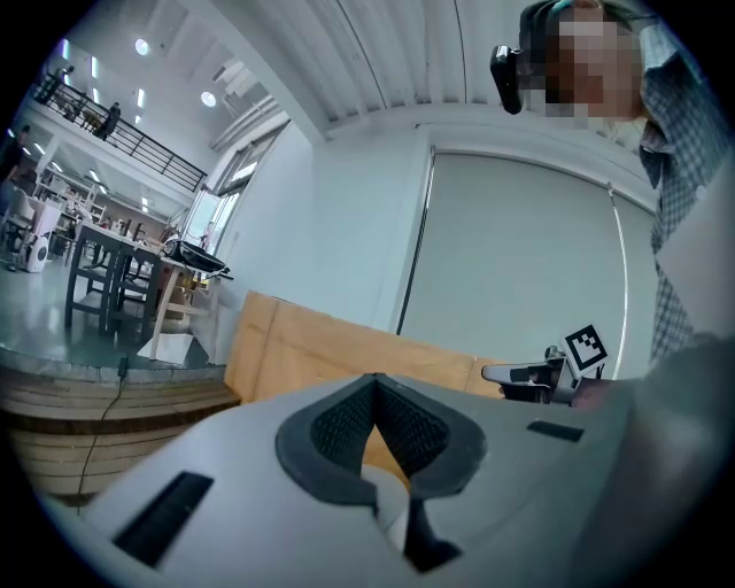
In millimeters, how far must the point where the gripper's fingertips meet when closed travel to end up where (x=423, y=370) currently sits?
739

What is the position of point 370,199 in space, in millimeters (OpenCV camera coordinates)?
(-2, -626, 1100)

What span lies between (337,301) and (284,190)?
1360 mm

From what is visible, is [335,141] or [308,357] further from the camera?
[335,141]

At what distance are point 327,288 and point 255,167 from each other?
3.650 metres

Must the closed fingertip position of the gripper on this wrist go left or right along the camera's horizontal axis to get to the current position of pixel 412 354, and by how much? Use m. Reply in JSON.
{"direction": "right", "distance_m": 0.188}

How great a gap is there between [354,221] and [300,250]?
0.459 meters

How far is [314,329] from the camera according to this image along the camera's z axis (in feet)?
3.162

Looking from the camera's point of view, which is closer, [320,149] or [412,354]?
[412,354]

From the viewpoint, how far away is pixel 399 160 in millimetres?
1102

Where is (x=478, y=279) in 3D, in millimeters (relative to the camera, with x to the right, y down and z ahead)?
(648, -69, 949)

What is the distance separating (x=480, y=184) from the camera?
1037mm

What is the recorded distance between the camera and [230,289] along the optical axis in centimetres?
147.3

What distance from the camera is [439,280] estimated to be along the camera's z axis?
1028 millimetres

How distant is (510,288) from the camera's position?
2.859ft

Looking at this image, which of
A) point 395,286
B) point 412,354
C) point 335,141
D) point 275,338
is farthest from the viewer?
point 335,141

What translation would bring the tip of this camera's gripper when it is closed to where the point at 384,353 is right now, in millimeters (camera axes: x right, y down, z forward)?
(57, 248, 703)

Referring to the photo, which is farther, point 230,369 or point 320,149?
point 320,149

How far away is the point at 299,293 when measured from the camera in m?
1.134

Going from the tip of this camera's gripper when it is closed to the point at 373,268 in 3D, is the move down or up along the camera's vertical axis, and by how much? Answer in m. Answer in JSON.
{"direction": "up", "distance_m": 0.185}

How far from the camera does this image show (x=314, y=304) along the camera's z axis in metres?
1.070

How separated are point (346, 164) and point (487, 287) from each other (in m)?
1.424

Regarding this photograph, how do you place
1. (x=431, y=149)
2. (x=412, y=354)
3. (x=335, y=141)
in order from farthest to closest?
(x=335, y=141) > (x=431, y=149) > (x=412, y=354)

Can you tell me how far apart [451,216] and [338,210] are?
79.9 centimetres

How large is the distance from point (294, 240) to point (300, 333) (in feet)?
2.400

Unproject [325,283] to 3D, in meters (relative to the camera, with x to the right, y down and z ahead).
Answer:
(-0.286, -0.051, 1.078)

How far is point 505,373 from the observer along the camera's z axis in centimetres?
20.5
